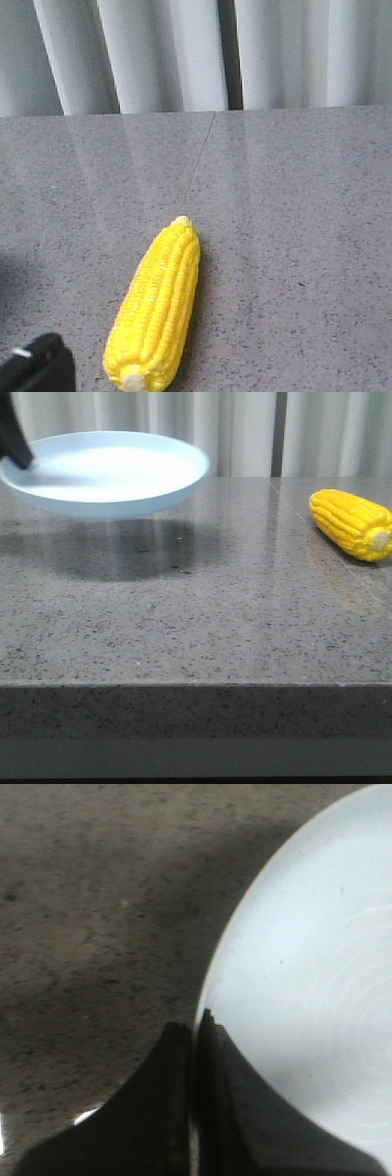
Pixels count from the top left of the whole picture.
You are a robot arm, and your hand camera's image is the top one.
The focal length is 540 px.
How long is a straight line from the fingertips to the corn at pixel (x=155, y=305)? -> 254 millimeters away.
